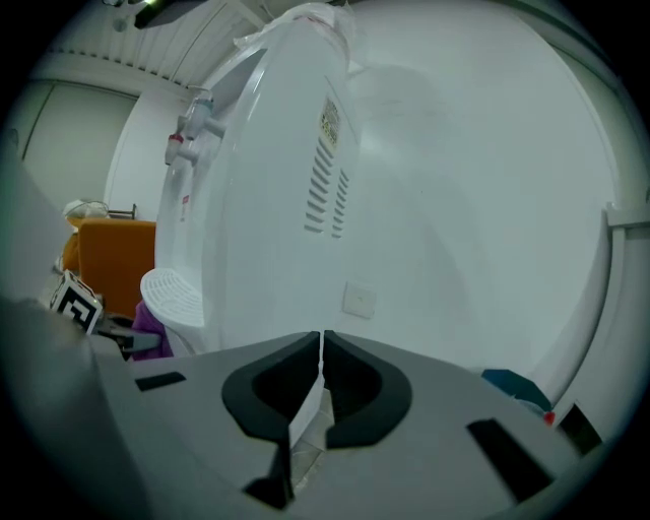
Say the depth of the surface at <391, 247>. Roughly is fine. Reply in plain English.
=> The surface at <391, 247> has a depth from the camera of 376 millimeters.
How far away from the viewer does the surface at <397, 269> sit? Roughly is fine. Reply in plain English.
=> The distance between the lens and the surface at <397, 269> is 370 millimeters.
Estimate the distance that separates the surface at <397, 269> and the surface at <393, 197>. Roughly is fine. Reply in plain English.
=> The direct distance between the surface at <397, 269> and the surface at <393, 197> works out to 189 millimeters.
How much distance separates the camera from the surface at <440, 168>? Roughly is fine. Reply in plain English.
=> Along the camera's viewing axis, the surface at <440, 168> is 309 millimeters out.
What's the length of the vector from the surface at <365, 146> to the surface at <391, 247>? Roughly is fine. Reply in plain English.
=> The Euclidean distance from the surface at <365, 146> to the surface at <391, 247> measures 311 millimeters.
